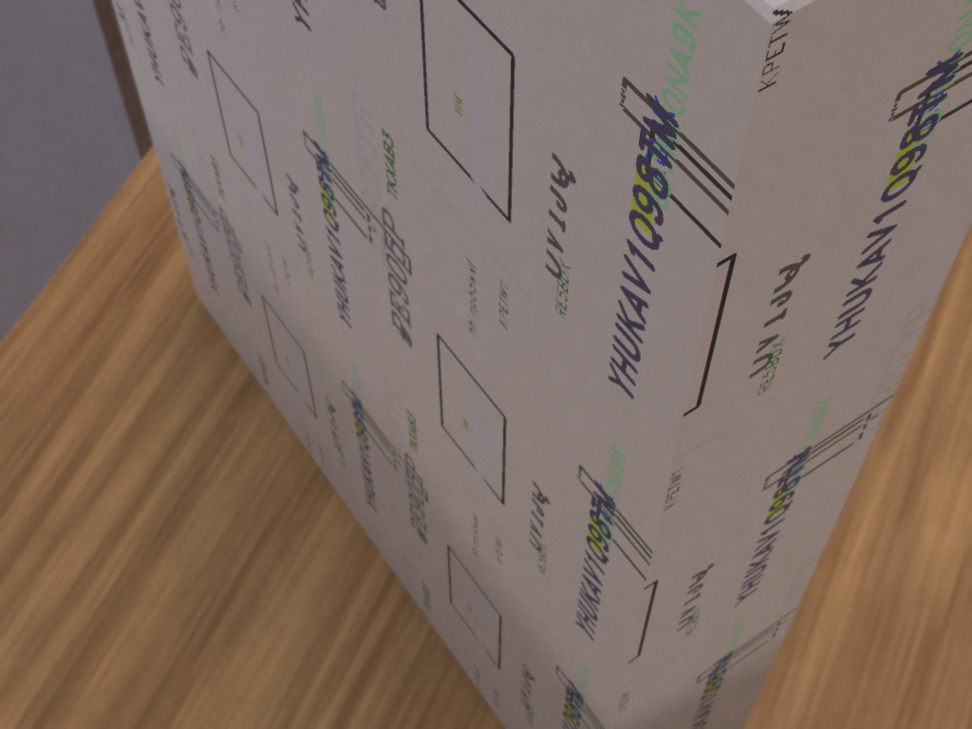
Q: From this vantage point, how far off is the spot at pixel (342, 312)?
A: 308 millimeters or so.
Q: From this vantage point, how far off is the spot at pixel (445, 383)?
A: 269 millimeters or so.
Q: From this vantage point, how far off is the spot at pixel (725, 58)?
A: 137 millimeters or so.
Q: From this vantage point, how far off is the spot at pixel (778, 549)?
A: 263 millimeters or so.
Q: From this vantage point, how far off is the spot at pixel (327, 290)?
A: 310 millimeters or so.
Q: From this vantage point, how far off is the spot at pixel (234, 251)?
A: 370 millimeters or so.
Q: Is it more than 80 millimeters from the camera to the spot at pixel (713, 414)?
A: yep
